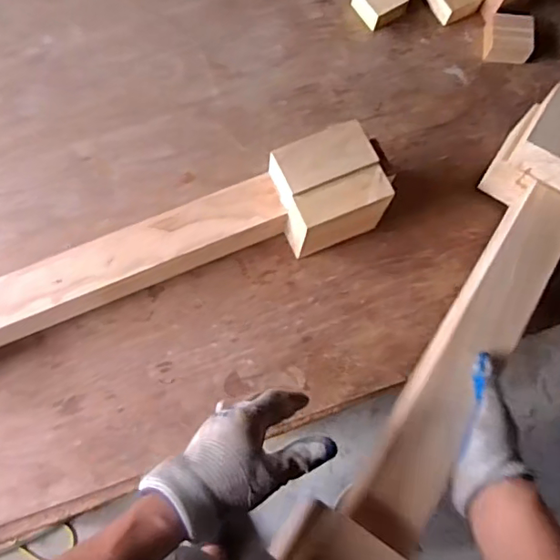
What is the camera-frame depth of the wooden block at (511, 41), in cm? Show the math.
Edge pixels: (483, 38), (534, 38)
Real span across the line of sight ≈ 7.8 cm
Span in the image = 534 - 483 = 51 px
Focal length ≈ 520 px
Distance from the camera = focal length × real span / span in the image = 520 × 7.8 / 51 = 79.5 cm
